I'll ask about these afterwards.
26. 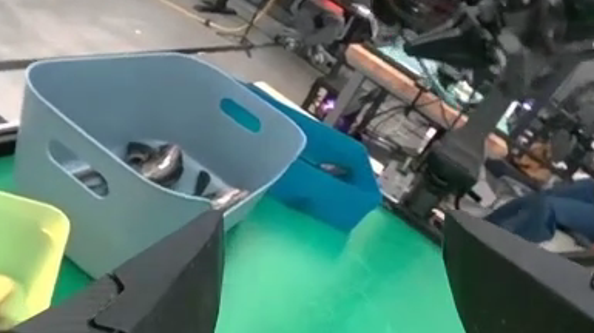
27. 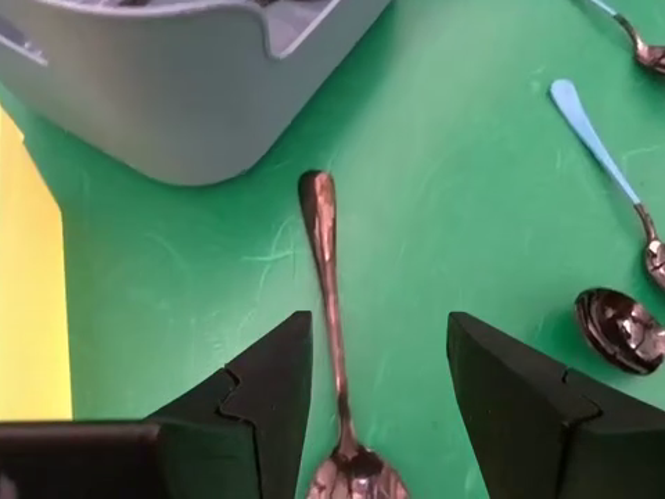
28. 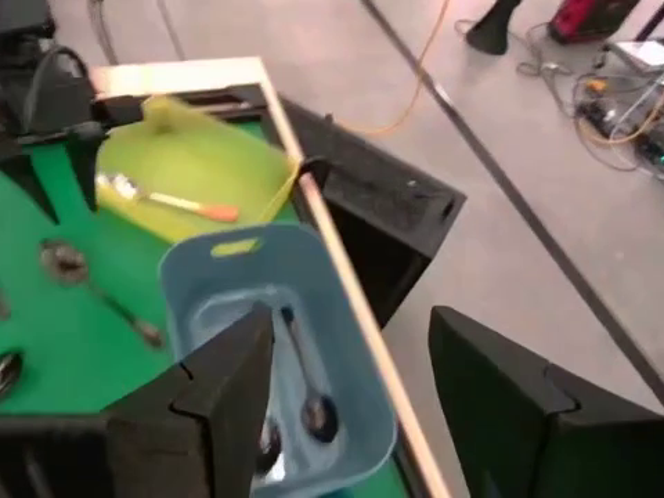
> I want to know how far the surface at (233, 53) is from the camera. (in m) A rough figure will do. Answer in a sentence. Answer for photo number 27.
The surface at (233, 53) appears at a camera distance of 0.14 m.
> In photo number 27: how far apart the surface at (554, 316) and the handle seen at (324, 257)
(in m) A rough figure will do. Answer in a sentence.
In the real scene, the surface at (554, 316) and the handle seen at (324, 257) are separated by 0.12 m, point to point.
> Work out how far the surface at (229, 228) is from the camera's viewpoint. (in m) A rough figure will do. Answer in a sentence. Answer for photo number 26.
Relative to the camera, the surface at (229, 228) sits at a depth of 0.50 m.
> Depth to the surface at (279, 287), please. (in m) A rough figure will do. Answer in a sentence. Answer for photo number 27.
The surface at (279, 287) lies at roughly 0.21 m from the camera.
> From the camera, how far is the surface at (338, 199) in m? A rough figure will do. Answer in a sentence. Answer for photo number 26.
From where the picture was taken, the surface at (338, 199) is about 0.65 m away.
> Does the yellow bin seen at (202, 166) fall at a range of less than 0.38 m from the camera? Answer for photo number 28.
No
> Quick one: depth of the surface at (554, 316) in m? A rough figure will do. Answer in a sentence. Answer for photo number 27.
The surface at (554, 316) appears at a camera distance of 0.22 m.
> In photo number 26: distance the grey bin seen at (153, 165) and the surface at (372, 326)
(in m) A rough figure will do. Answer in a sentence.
The straight-line distance between the grey bin seen at (153, 165) and the surface at (372, 326) is 0.29 m.
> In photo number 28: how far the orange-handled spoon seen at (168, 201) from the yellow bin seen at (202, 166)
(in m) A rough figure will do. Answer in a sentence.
A straight line from the orange-handled spoon seen at (168, 201) to the yellow bin seen at (202, 166) would be 0.09 m long.
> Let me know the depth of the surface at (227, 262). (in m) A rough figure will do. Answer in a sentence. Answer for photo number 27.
The z-distance from the camera to the surface at (227, 262) is 0.22 m.
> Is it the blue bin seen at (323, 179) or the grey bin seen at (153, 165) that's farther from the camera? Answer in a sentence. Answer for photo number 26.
Ranking the blue bin seen at (323, 179) and the grey bin seen at (153, 165) by depth, the farther comes out as the blue bin.
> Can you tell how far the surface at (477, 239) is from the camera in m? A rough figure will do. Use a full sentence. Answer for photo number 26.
The distance from the camera to the surface at (477, 239) comes out to 0.09 m.
